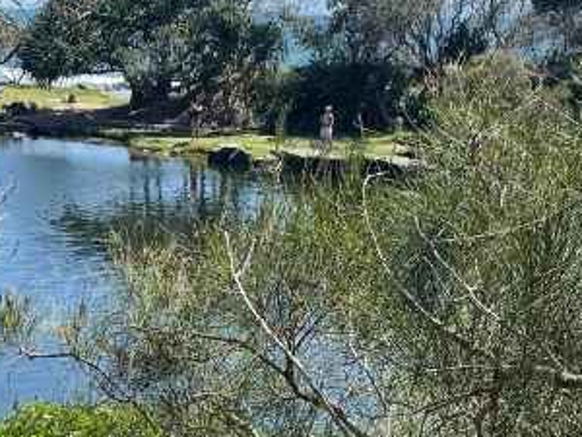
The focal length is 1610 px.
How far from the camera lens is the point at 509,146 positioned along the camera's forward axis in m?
4.69

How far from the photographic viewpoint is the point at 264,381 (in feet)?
15.6

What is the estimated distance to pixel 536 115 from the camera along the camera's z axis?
5.53 m

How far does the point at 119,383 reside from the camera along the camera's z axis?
5.05 meters

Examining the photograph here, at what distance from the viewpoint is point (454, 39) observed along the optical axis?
2010 inches

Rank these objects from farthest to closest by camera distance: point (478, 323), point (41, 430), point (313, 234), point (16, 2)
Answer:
1. point (41, 430)
2. point (16, 2)
3. point (313, 234)
4. point (478, 323)

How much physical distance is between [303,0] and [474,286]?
51835mm

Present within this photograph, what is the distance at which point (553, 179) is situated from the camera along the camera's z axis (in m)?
4.28

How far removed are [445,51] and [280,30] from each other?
5.47 m

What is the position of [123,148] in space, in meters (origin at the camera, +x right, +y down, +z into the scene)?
(-4.62, -1.92, 44.14)

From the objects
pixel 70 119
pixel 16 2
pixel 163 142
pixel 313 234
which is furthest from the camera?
pixel 70 119

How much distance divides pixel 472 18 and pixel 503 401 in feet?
158

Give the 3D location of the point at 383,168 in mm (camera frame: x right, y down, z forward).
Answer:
(391, -218, 7007)

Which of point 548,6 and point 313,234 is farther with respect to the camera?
point 548,6

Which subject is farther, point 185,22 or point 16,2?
point 185,22

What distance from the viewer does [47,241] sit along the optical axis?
22036 millimetres

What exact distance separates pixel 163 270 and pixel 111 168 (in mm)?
31633

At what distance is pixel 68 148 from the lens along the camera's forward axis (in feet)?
144

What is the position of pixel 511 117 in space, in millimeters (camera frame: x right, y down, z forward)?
(732, -339, 5510)

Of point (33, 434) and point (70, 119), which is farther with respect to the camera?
point (70, 119)

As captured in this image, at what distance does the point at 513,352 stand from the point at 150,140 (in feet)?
137

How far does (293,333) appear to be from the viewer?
14.9ft

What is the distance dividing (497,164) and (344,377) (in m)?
0.89
